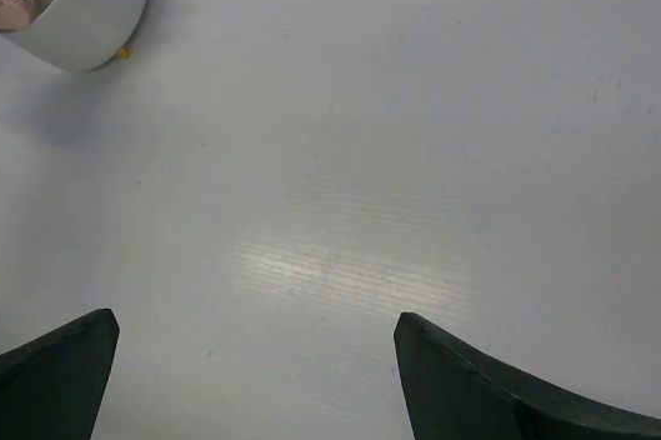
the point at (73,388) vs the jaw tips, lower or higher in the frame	lower
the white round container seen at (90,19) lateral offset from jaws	16 centimeters left
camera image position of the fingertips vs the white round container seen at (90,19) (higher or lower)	lower
